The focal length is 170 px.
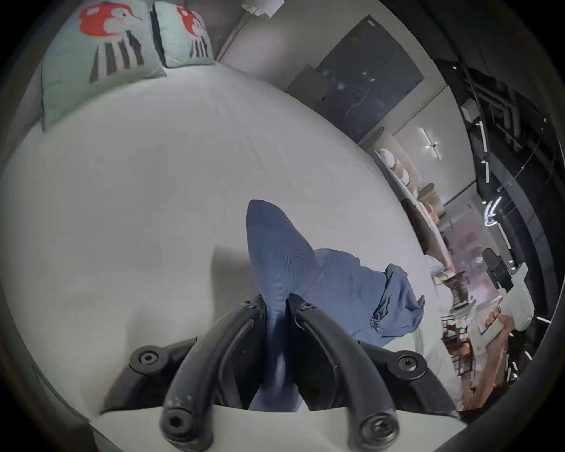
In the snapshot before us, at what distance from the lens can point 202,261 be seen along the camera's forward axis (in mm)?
157

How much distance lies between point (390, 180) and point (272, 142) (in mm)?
2341

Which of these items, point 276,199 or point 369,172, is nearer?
point 276,199

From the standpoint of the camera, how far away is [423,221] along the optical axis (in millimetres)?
1686

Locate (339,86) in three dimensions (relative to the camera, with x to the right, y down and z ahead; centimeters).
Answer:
(87.6, -215.5, 191.0)

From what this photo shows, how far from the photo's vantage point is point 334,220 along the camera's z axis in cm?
33.6

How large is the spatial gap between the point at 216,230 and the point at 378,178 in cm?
105.9

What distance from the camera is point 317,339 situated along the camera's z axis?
0.063 m

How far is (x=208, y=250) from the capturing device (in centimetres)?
16.7

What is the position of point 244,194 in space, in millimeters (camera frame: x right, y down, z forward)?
(-56, -46, 236)

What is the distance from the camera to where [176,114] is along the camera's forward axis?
244mm

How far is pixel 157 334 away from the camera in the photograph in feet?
0.321

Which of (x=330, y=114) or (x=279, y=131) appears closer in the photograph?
(x=279, y=131)

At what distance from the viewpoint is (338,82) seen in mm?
1846

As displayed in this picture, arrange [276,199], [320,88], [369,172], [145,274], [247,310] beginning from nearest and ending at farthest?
[247,310] → [145,274] → [276,199] → [369,172] → [320,88]

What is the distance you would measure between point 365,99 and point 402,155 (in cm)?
131.9

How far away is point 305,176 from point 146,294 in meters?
0.356

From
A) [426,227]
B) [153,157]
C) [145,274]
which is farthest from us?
[426,227]

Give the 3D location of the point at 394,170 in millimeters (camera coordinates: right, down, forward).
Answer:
(1962, -969, 2423)

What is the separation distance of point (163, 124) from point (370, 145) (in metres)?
3.206

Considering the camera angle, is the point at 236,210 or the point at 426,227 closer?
the point at 236,210

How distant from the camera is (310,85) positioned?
135.4cm

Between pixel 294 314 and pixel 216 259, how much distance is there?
4.56 inches
